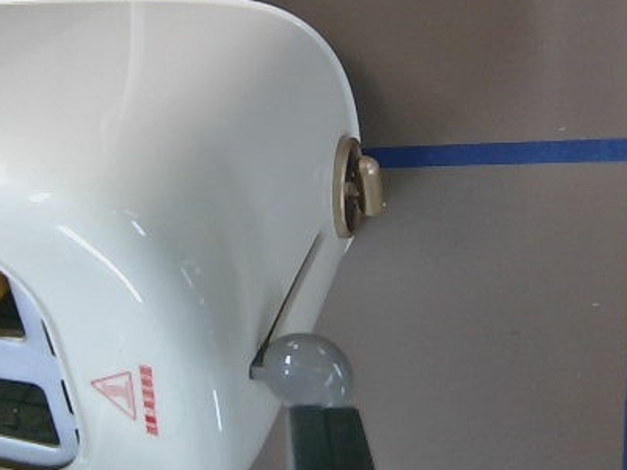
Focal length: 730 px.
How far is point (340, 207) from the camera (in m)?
0.261
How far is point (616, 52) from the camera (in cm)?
26.9
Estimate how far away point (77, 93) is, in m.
0.216
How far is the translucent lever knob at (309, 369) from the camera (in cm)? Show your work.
True size ≈ 2.6 cm
Opposite edges: (251, 369), (350, 369)
Apparent size = 350 - 251 = 99 px
Distance = focal length × true size / apparent size = 730 × 2.6 / 99 = 19.2 cm
